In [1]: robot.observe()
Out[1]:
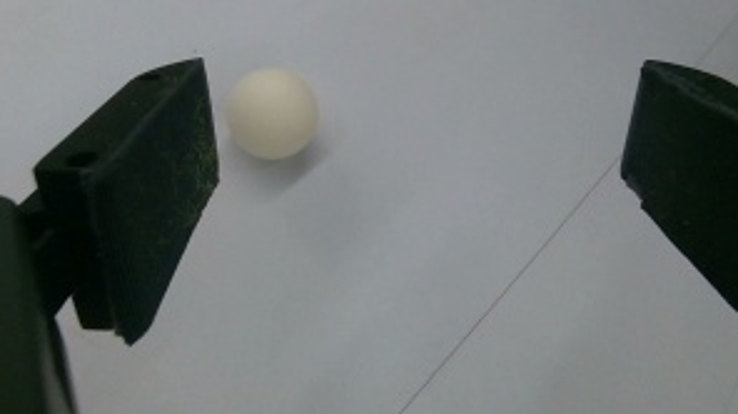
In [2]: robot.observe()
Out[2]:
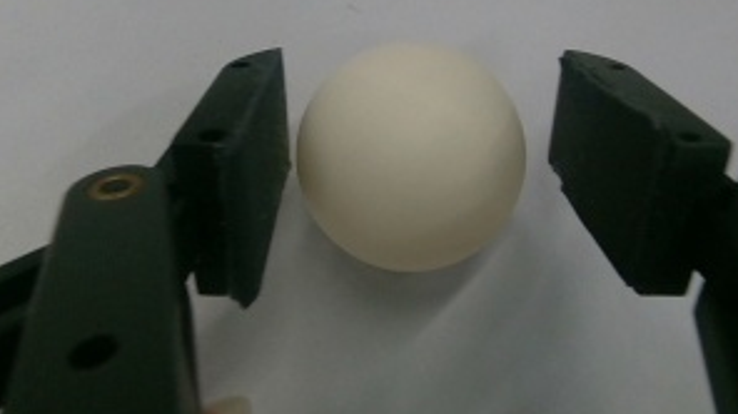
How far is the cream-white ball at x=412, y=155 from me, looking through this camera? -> 8.1 cm
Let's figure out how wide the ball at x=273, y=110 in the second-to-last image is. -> 3.8 cm
